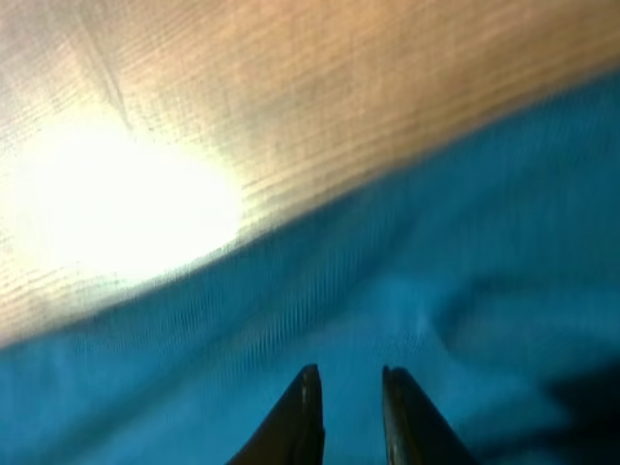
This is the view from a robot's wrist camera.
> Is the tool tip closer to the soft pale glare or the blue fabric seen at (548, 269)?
blue fabric
